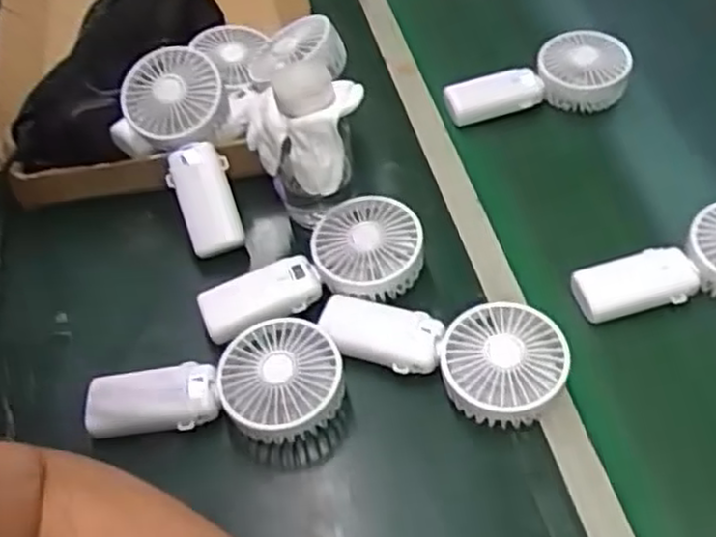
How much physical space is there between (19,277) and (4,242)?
50mm

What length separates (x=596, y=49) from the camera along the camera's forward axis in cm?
72.2

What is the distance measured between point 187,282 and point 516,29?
53.5 centimetres

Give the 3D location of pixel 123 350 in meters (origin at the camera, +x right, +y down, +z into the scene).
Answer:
(-0.182, 0.063, 0.574)

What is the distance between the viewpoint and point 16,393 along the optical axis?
0.572m

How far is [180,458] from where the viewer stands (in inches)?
21.99

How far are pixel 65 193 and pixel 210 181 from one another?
0.134m

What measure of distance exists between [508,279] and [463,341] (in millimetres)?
137

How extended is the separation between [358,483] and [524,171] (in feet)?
1.118

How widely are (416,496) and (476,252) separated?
0.230 metres

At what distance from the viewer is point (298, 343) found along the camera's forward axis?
20.98 inches

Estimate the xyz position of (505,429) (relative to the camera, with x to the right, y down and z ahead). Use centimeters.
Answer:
(10.3, 11.2, 51.8)

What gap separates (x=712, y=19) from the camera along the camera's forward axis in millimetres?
844

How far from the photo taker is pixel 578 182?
2.294 feet

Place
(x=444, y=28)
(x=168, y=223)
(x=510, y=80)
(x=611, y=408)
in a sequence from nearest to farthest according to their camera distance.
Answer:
(x=611, y=408)
(x=168, y=223)
(x=510, y=80)
(x=444, y=28)

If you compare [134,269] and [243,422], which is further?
[134,269]

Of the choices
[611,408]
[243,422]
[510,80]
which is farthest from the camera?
[510,80]

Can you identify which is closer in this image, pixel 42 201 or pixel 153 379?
pixel 153 379

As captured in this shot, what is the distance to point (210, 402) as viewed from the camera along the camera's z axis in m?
0.520

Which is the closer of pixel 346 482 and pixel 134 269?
pixel 346 482

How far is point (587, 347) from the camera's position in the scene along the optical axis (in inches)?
23.21

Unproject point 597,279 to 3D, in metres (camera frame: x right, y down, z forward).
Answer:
(0.193, 0.009, 0.596)

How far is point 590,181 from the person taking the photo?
2.292 ft
